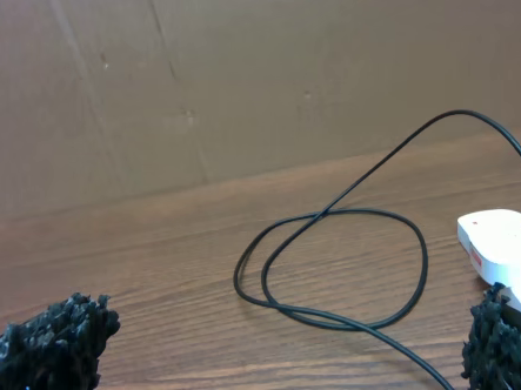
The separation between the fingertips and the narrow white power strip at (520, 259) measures two hundred fifty-two millimetres.
